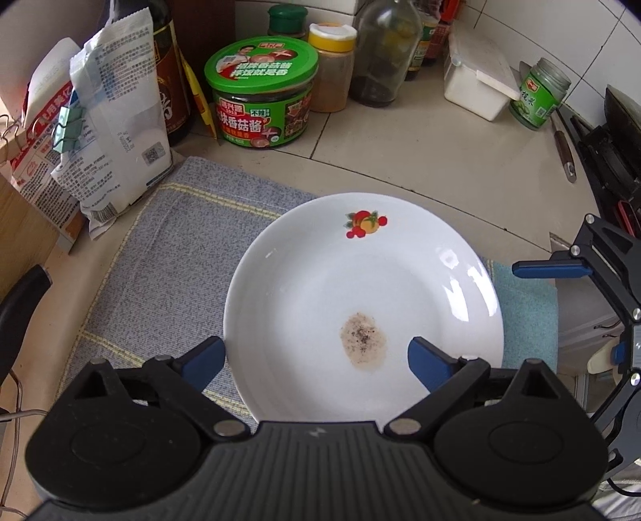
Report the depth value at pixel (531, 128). Somewhere near 0.371 metres.
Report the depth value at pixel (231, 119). Somewhere near 0.236 metres.
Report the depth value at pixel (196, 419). Somewhere near 0.061 metres.
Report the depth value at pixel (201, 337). Somewhere near 0.197 metres.
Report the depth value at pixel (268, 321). Somewhere near 0.170 metres.
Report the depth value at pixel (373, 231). Somewhere near 0.203 metres.
